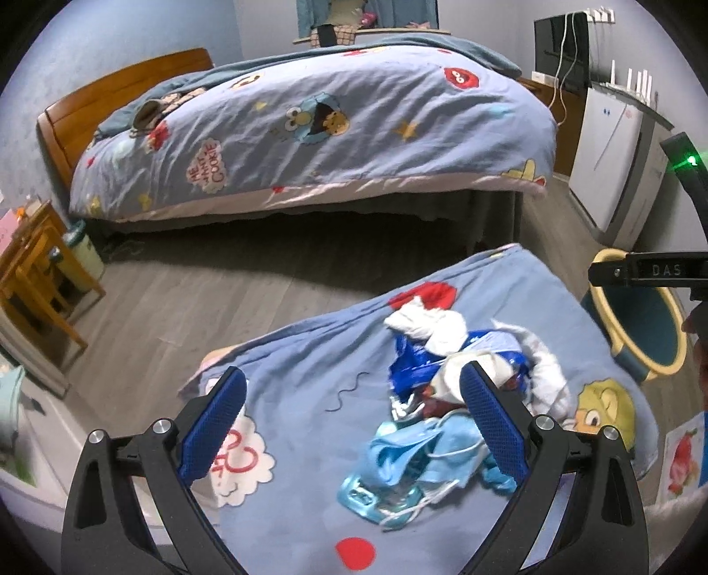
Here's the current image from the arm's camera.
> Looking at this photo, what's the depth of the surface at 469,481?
19.5 cm
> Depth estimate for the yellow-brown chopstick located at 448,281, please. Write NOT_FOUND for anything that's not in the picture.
NOT_FOUND
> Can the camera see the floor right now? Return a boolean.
true
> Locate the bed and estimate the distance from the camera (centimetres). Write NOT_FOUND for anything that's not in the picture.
310,133, 51.1 cm
